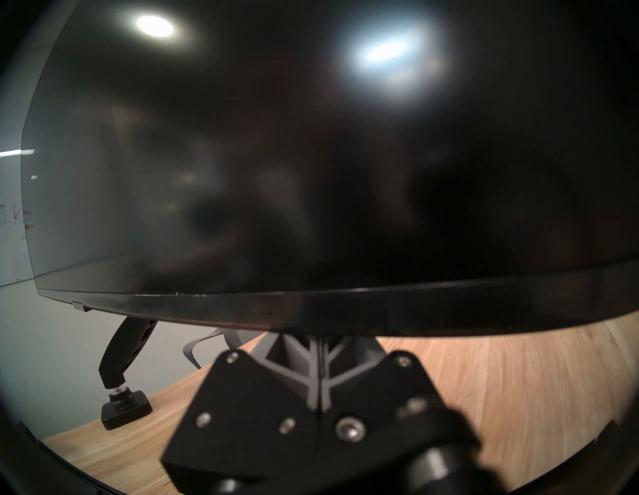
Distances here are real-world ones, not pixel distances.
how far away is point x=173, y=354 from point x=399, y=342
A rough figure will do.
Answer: Approx. 1671 millimetres.
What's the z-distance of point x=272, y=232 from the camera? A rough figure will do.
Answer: Approx. 71 millimetres.
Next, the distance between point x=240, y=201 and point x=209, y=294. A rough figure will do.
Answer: Approx. 41 millimetres.
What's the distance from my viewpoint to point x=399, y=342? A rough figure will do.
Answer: Approx. 418 millimetres.
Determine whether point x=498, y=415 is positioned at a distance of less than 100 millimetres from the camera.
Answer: No.
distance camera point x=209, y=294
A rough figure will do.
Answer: Approx. 90 millimetres.
